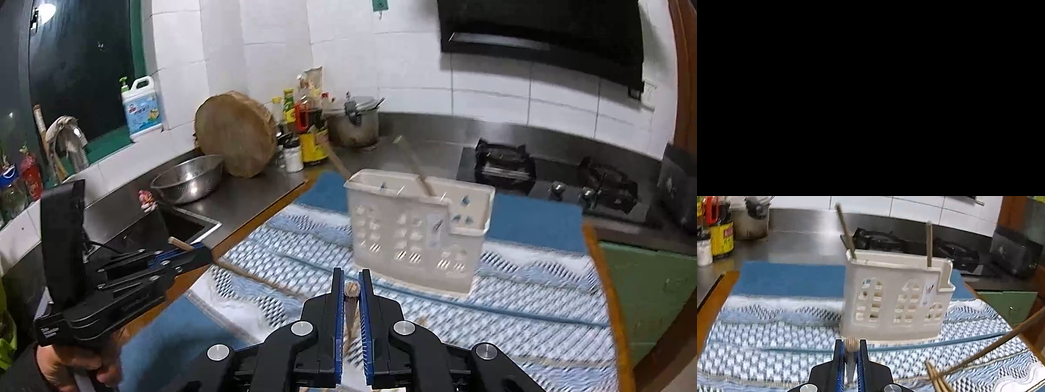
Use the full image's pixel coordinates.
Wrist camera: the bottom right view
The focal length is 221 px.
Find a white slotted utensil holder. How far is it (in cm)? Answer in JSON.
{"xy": [896, 299], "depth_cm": 34.0}
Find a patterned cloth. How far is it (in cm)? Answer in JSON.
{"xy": [763, 346], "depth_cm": 33.0}
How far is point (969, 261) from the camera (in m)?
0.981
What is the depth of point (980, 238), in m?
1.290
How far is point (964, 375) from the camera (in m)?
0.322
